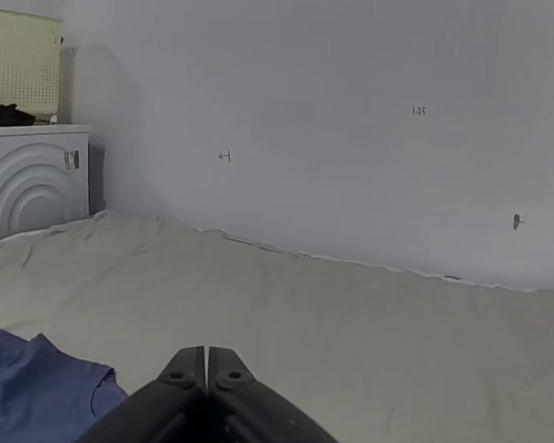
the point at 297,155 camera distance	1191 millimetres
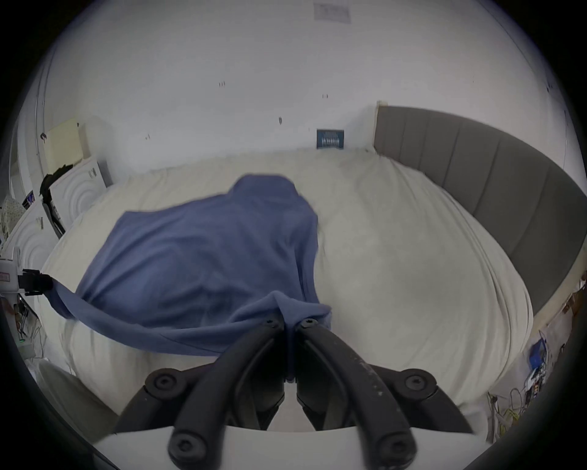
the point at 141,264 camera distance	266 millimetres
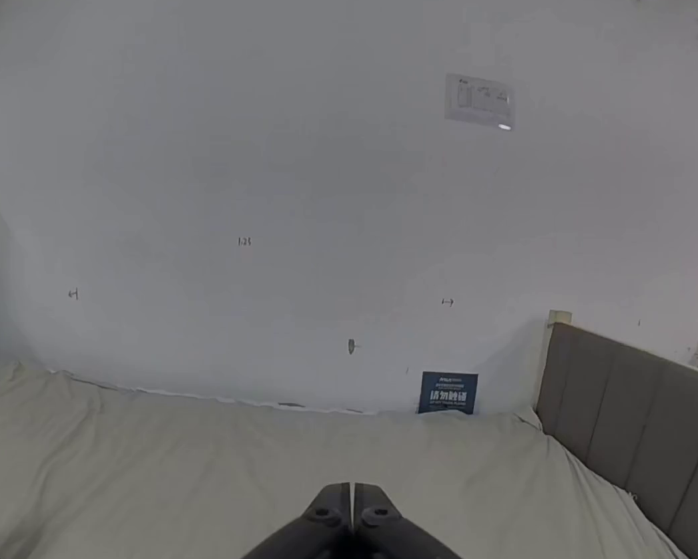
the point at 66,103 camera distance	1062 millimetres
